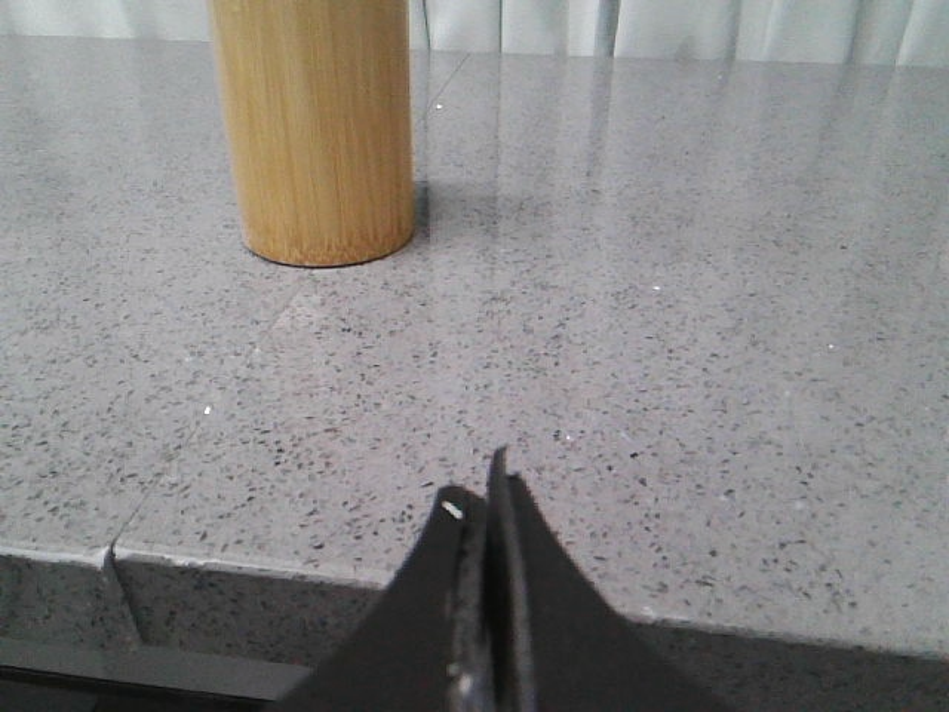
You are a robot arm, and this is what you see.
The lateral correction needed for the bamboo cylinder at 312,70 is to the left.
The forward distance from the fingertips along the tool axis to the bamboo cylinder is 0.199 m.
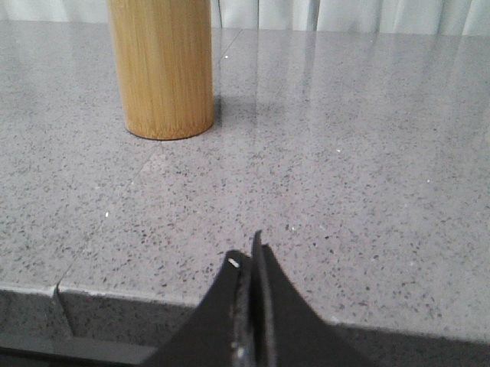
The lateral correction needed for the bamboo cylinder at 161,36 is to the left.
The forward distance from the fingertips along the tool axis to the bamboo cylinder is 0.198 m.
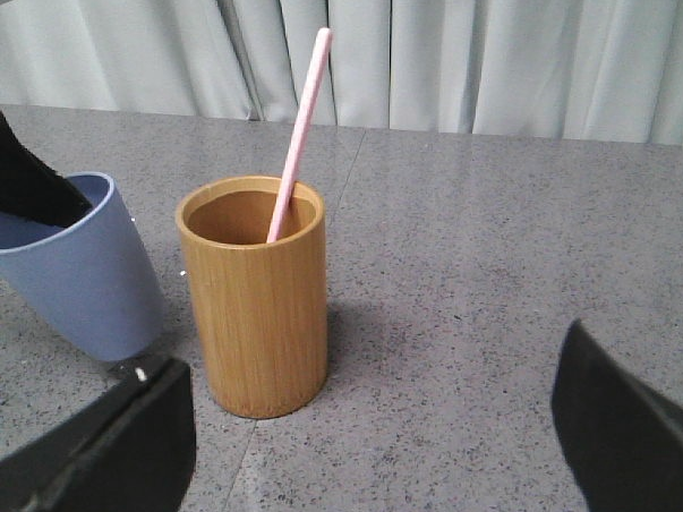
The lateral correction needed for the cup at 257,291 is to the left.
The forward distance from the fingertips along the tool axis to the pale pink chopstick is 0.236 m.
